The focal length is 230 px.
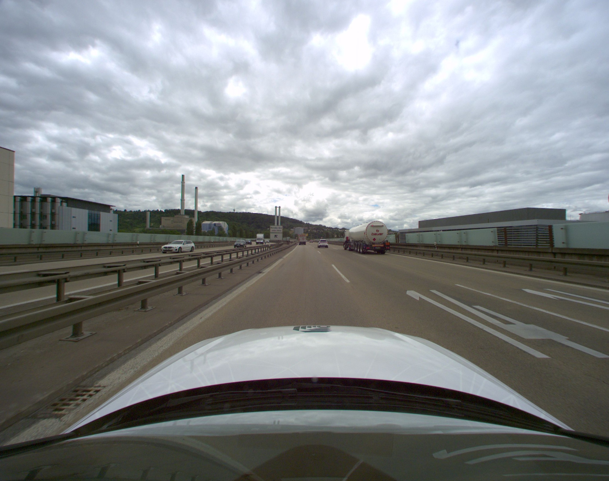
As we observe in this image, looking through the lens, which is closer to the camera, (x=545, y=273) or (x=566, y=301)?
(x=566, y=301)

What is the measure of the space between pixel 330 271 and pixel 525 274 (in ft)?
26.4

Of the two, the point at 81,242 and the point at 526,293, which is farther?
the point at 81,242

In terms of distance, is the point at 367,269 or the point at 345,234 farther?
the point at 345,234

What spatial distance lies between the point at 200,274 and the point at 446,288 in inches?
288

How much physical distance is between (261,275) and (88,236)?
1962 centimetres

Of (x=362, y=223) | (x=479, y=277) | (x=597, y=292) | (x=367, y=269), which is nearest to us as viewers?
(x=597, y=292)

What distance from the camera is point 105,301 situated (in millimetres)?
3460

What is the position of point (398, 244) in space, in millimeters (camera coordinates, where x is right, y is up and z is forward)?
(10773, -681, 27286)

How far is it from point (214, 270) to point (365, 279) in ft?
17.9

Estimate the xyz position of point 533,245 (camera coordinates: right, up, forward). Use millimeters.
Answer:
(10999, -295, 11155)

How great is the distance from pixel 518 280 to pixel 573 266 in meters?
2.03

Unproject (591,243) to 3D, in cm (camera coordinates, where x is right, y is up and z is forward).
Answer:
(1084, -17, 873)

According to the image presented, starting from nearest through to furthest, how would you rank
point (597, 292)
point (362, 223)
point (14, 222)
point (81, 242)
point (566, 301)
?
point (566, 301), point (597, 292), point (81, 242), point (362, 223), point (14, 222)

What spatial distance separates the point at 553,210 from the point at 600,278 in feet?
336

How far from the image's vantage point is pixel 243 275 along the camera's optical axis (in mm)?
9561

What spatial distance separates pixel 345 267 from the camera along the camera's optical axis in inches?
496

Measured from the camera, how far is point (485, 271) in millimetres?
10360

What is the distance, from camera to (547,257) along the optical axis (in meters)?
9.07

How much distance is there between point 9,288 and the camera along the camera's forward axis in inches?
151

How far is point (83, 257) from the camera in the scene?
1798 cm

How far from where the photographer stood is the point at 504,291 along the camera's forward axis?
6514 millimetres

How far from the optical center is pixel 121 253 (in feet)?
74.7
